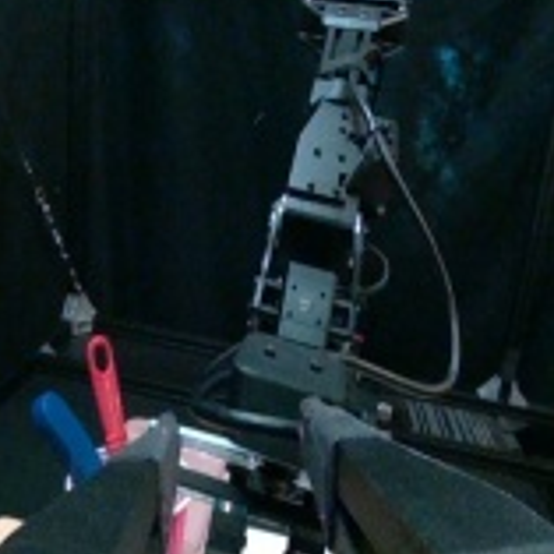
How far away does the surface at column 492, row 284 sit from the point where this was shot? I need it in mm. 711 mm
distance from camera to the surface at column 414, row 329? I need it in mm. 755 mm
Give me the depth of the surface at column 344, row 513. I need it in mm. 120 mm
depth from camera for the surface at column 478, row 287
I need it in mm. 714 mm
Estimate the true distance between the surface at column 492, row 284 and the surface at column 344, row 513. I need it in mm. 643 mm
